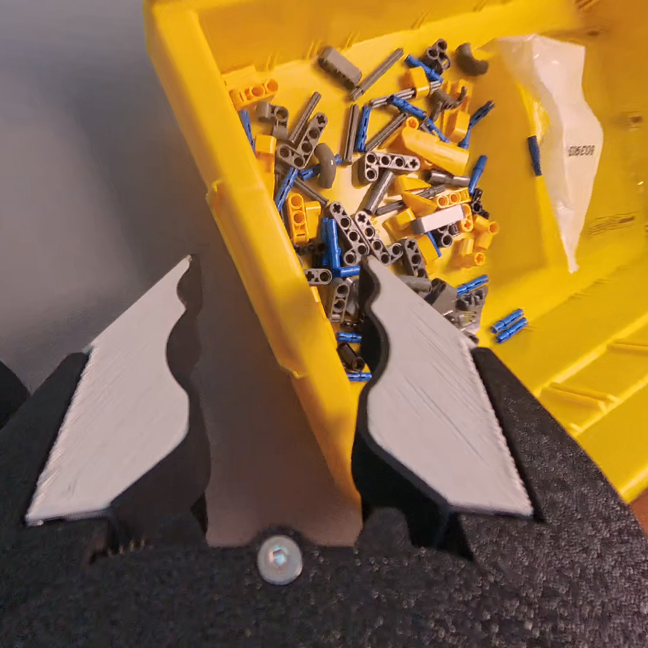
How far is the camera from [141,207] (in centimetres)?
17.1

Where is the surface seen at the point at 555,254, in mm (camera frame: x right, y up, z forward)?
(136, 44, 256)

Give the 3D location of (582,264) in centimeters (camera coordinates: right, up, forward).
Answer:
(16.0, 3.9, 27.0)

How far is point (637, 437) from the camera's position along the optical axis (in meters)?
0.161

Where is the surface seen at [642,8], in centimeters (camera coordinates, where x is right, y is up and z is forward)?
(18.2, 18.4, 24.3)

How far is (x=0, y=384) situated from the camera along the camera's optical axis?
145mm

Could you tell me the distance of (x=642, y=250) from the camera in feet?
0.959

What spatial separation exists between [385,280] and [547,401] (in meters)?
0.114

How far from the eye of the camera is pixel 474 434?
0.077 metres

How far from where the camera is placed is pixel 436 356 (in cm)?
9.4

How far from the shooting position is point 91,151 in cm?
16.1

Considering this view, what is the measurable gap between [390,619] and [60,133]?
0.648ft

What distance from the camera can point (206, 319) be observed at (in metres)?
0.185

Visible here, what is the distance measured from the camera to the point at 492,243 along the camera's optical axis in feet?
0.795

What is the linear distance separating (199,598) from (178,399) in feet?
0.121

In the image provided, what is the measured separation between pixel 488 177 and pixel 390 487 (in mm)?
215
